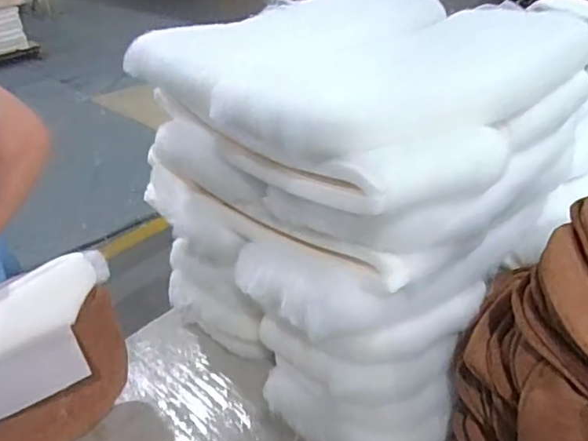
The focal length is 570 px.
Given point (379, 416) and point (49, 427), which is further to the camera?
point (49, 427)

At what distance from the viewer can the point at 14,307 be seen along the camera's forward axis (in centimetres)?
72.1

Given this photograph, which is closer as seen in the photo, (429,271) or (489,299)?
(429,271)

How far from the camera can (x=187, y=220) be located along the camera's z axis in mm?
786

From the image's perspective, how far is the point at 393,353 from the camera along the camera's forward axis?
24.86 inches

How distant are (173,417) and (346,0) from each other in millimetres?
653

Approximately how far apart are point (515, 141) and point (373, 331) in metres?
0.269

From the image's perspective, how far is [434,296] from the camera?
0.619m

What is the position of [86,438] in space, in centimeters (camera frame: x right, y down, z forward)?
(-28.1, 29.6, 79.8)

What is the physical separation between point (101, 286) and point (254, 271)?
0.840 ft

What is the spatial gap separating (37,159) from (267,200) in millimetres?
268

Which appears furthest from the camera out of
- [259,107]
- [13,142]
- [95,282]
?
[95,282]

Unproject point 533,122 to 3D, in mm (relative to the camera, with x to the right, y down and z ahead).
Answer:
(277, -114, 649)

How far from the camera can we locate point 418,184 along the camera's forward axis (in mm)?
511

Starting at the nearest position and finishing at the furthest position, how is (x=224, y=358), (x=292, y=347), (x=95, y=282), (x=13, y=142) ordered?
(x=13, y=142)
(x=292, y=347)
(x=95, y=282)
(x=224, y=358)

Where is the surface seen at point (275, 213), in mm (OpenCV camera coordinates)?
(-20, -8, 655)

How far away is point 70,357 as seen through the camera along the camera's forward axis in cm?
73.2

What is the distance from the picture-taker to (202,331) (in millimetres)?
959

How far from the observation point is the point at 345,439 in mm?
689

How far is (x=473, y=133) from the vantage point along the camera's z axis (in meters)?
0.551

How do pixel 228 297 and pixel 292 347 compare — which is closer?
pixel 292 347

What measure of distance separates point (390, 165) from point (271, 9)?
17.22 inches

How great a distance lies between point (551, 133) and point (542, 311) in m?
0.245
